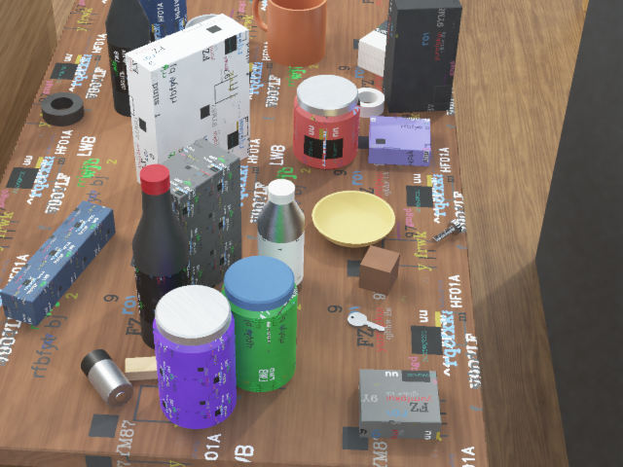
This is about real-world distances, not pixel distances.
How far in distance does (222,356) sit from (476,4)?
2501mm

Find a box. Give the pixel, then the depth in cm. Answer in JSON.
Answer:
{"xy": [421, 54], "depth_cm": 158.1}

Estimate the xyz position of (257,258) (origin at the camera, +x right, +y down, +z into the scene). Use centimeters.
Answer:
(-5.7, 2.6, 118.5)

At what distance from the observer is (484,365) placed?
2278 millimetres

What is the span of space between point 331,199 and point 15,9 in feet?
2.57

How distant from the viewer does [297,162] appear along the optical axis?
154.4 cm

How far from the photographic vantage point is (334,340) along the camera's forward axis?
128.9 cm

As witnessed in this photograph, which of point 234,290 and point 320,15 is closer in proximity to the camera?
point 234,290

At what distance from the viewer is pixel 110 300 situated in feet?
4.36

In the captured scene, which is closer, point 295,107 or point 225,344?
point 225,344

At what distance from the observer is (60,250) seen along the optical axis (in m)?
1.33

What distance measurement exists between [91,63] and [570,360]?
3.424 ft

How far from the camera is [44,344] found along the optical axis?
4.171 ft

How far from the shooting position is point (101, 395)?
1193mm

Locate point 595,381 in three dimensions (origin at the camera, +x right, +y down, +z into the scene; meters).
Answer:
(0.485, 0.254, 1.919)

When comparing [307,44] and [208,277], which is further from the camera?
[307,44]

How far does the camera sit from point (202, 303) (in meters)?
1.13

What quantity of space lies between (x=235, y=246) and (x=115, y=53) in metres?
0.38

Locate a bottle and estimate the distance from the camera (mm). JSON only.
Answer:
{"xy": [282, 228], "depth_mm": 1269}
